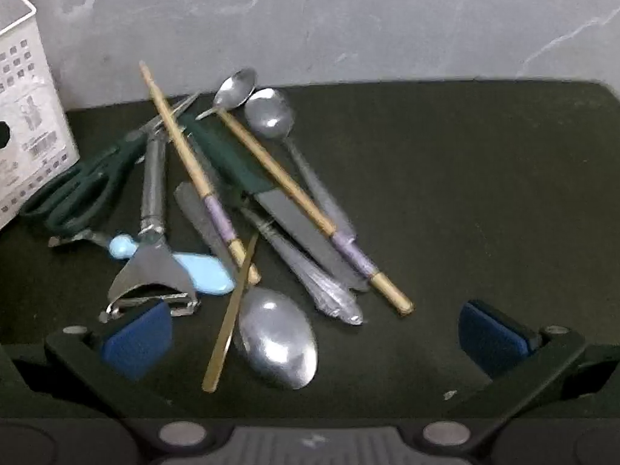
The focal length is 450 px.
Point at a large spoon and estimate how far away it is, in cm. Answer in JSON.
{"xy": [277, 341], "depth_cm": 20.4}
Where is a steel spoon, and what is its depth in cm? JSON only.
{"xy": [236, 89], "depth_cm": 37.3}
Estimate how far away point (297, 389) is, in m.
0.205
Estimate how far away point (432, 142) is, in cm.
33.2
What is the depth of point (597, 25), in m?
0.355
